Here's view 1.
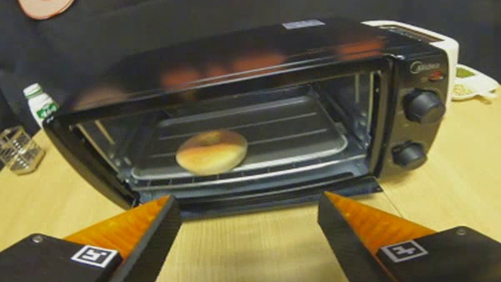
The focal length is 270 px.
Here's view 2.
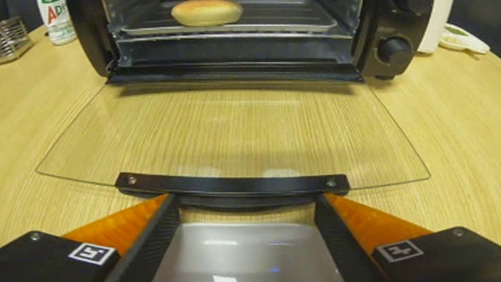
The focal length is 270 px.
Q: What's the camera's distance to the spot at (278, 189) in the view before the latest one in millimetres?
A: Approx. 286 mm.
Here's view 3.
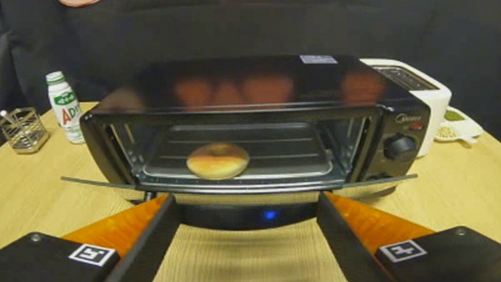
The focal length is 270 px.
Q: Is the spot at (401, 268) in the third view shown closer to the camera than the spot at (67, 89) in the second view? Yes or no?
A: Yes.
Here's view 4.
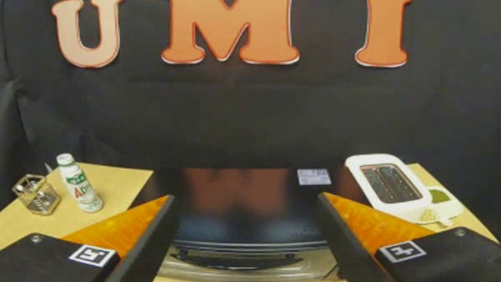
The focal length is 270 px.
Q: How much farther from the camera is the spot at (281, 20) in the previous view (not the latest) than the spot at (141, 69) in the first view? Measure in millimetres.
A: 449 mm.
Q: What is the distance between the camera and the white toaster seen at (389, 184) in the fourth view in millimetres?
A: Approx. 478 mm.
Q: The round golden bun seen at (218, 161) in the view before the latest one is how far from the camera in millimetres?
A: Approx. 321 mm.
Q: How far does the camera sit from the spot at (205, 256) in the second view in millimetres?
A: Approx. 152 mm.
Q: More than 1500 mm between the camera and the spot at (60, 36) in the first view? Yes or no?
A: No.
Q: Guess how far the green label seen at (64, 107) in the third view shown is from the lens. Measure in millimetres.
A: Approx. 495 mm.
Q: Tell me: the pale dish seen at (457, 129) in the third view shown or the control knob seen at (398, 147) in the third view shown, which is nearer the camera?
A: The control knob.
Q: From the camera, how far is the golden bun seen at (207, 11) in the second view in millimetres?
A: Approx. 239 mm.
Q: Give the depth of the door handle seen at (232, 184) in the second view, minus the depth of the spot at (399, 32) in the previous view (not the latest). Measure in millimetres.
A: -555 mm.
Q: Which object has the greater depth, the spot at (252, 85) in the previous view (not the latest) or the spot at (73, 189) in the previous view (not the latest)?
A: The spot at (73, 189) in the previous view (not the latest).
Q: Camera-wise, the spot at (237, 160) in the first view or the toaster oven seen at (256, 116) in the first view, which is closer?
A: The spot at (237, 160) in the first view.
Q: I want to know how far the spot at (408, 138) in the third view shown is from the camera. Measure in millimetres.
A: Approx. 246 mm.
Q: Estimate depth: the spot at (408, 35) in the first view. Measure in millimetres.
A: Approx. 357 mm.
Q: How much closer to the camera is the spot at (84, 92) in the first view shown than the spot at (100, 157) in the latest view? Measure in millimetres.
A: 745 mm.
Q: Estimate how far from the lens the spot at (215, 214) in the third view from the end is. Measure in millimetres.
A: Approx. 178 mm.
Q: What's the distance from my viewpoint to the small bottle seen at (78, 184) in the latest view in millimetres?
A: Approx. 540 mm.
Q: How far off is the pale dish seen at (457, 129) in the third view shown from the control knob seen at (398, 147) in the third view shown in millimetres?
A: Approx. 397 mm.
